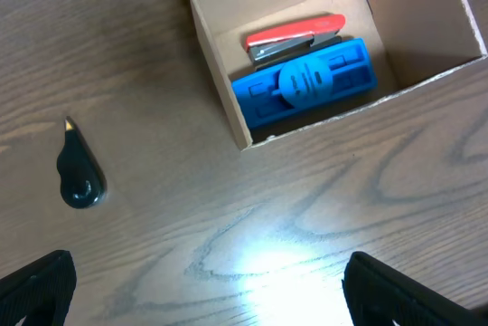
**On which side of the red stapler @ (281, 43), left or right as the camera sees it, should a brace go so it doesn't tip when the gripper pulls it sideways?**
left

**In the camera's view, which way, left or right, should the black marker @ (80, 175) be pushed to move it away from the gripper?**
left

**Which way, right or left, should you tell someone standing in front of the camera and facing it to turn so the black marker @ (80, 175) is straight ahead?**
right

